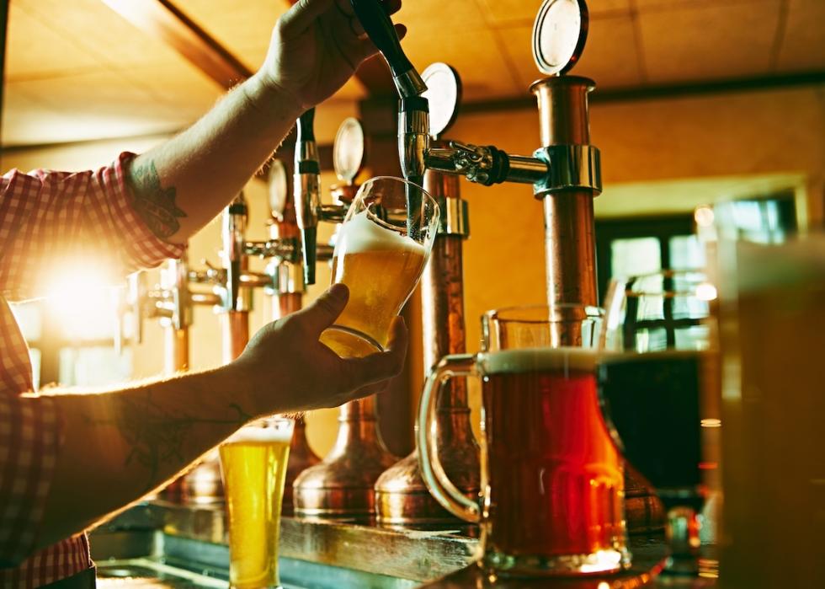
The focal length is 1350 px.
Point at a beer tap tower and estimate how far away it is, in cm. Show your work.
Location: (439, 340)
Endpoints: (429, 528), (449, 66)
Apparent span = sqrt((449 - 429)^2 + (528 - 66)^2) = 462 px
Physical span ≈ 45.7 cm
Depth = focal length * physical span / apparent span = 1350 * 45.7 / 462 = 133.5 cm
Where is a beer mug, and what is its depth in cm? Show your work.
Location: (537, 446)
Endpoints: (517, 309), (552, 575)
Apparent span = sqrt((552 - 517)^2 + (575 - 309)^2) = 268 px
Physical span ≈ 18.8 cm
Depth = focal length * physical span / apparent span = 1350 * 18.8 / 268 = 94.7 cm
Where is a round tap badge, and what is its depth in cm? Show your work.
Location: (441, 96)
Endpoints: (439, 61), (440, 134)
Apparent span = sqrt((440 - 439)^2 + (134 - 61)^2) = 73 px
Physical span ≈ 7.2 cm
Depth = focal length * physical span / apparent span = 1350 * 7.2 / 73 = 133.2 cm
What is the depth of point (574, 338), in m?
0.97
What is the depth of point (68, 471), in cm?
95.8
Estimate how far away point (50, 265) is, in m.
1.37
